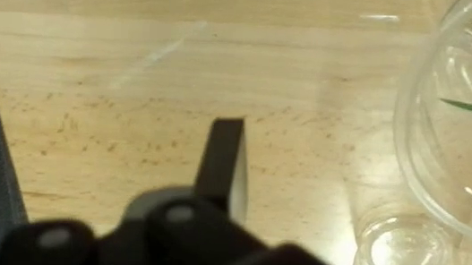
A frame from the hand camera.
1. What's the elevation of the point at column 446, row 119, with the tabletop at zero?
0.0 cm
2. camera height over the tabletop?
27.0 cm
